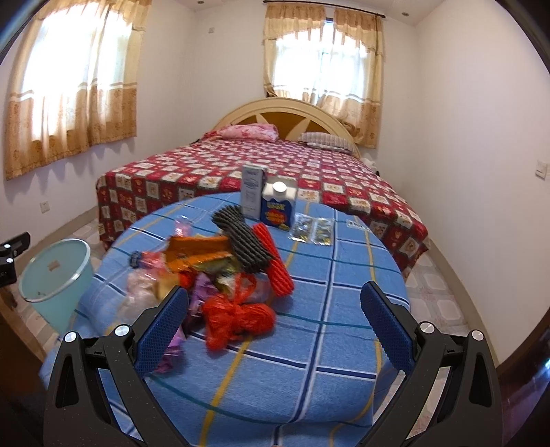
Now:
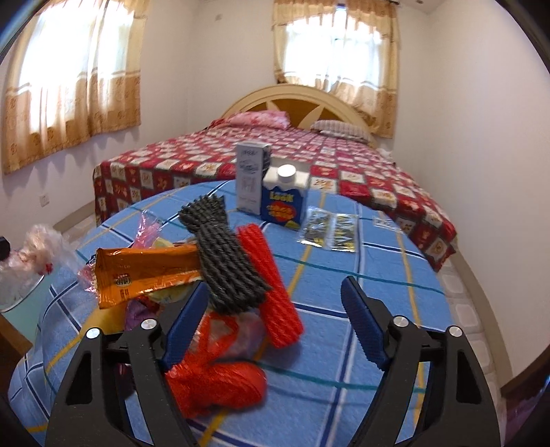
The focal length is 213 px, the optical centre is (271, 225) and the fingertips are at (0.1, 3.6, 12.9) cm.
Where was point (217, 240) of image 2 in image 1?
[242, 231]
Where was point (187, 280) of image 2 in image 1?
[224, 255]
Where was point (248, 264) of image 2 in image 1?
[262, 244]
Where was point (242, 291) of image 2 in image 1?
[260, 257]
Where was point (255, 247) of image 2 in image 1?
[263, 237]
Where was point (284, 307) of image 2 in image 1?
[283, 272]
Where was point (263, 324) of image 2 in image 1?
[270, 282]
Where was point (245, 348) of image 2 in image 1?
[260, 295]
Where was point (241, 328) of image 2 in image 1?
[258, 283]
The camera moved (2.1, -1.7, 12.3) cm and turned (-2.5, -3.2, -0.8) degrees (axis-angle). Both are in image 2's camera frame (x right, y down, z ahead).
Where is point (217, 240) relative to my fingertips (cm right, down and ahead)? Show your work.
Match in image 1: (242, 231)
Lens distortion: small
With the camera's turn undone = (242, 231) rotated by (2.5, 3.2, 0.8) degrees = (254, 221)
Disparity in x = 254 - 217 = 37 px
Pixels from centre = 254 - 271 = -17 px
Depth = (focal length * move right - pixels from centre * move ahead) / disparity = (213 * 2.1 - (-17) * 12.3) / 37 = (447.3 - (-209.1)) / 37 = 656.4 / 37 = 17.7 cm
Right of the camera ~ -4.7 cm
Down from the camera ~ 1.3 cm
Offset = (right, down, depth) - fingertips = (-4.7, 1.3, 17.7) - (0.1, 3.6, 12.9) = (-4.8, -2.3, 4.8) cm
Would closing now pinch that exact spot? no
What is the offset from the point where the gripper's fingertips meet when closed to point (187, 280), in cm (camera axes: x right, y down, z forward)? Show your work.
Match in image 1: (224, 255)
Lens distortion: too large to triangulate
Depth by eye ~ 16.1 cm
Right of the camera ~ -6.9 cm
Down from the camera ~ 4.5 cm
Offset = (right, down, depth) - fingertips = (-6.9, 4.5, 16.1) - (0.1, 3.6, 12.9) = (-7.0, 0.9, 3.2) cm
Would closing now pinch that exact spot? no
